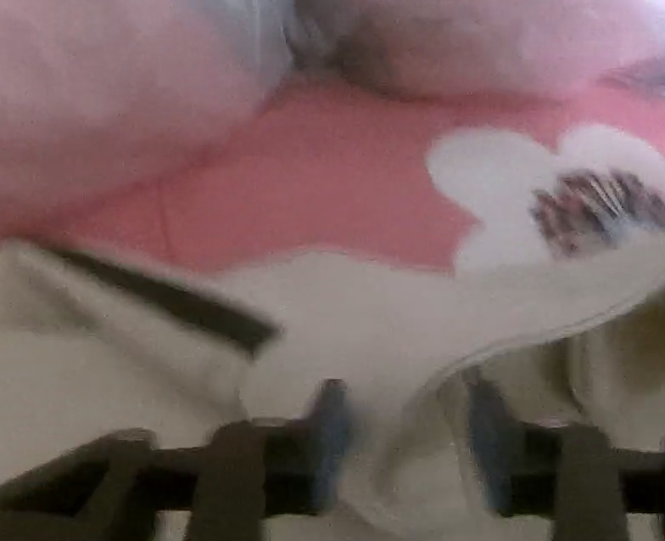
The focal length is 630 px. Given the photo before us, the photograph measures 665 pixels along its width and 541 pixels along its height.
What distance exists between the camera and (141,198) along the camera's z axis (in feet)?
1.07

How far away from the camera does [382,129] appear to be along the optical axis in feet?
1.30

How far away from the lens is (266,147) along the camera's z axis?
368 millimetres

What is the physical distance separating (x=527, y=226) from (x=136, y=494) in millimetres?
289

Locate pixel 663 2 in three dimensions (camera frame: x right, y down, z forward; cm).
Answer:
(21.3, -17.6, 34.7)

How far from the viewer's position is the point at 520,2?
339 mm

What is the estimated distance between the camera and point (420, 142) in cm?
38.9

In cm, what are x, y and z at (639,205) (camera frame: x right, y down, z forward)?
(19.1, -4.0, 36.3)

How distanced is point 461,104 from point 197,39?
0.21m

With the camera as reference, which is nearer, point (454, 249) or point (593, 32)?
point (454, 249)

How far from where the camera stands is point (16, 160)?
260 mm

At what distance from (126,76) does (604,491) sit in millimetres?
268

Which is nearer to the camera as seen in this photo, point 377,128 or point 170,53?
point 170,53

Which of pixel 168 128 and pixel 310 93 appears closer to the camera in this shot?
pixel 168 128

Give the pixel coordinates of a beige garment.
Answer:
(79, 345)

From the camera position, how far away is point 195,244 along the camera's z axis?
30.4 cm

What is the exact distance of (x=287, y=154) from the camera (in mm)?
365

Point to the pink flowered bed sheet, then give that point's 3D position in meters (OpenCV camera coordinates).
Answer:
[315,174], at (-0.010, -0.054, 0.354)

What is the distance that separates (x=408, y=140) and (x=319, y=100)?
0.07 m
